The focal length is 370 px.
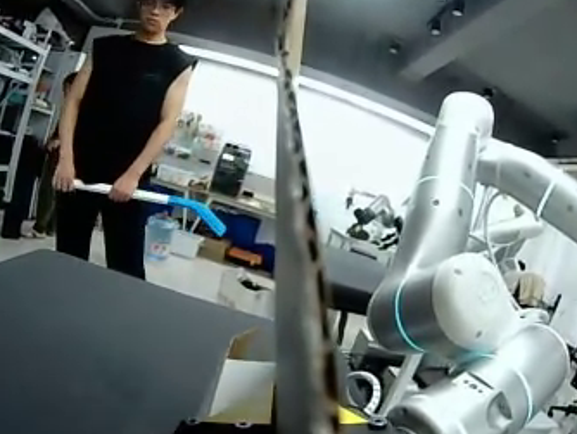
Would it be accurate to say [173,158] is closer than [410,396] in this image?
No

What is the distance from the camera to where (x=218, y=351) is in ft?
1.68

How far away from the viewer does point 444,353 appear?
335 mm

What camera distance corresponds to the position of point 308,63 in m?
4.51

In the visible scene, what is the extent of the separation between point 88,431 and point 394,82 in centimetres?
505.7

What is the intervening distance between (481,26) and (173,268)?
12.002 ft

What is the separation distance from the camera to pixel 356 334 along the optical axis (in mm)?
2347

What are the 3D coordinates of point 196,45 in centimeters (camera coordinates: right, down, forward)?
(-121.7, -231.3, 440.1)

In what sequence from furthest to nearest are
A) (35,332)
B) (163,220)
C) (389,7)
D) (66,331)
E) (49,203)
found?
1. (163,220)
2. (389,7)
3. (49,203)
4. (66,331)
5. (35,332)

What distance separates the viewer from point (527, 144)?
4.70 meters

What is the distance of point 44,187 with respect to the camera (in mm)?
3114

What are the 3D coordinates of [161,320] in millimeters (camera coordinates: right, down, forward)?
(-207, 165, 551)

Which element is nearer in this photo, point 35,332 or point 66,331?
point 35,332

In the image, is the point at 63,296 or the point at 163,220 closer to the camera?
the point at 63,296

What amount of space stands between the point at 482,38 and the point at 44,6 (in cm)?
488.4

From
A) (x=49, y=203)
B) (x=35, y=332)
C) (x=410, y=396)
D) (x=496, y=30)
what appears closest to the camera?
(x=410, y=396)

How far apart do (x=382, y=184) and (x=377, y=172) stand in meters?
0.18

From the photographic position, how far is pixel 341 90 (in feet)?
15.46

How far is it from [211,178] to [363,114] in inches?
87.56

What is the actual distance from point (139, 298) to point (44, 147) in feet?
11.45

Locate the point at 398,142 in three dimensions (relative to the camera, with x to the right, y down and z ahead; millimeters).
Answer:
(1522, -1061, 4881)

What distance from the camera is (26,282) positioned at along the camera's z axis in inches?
19.24

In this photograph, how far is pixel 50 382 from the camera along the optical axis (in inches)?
11.63
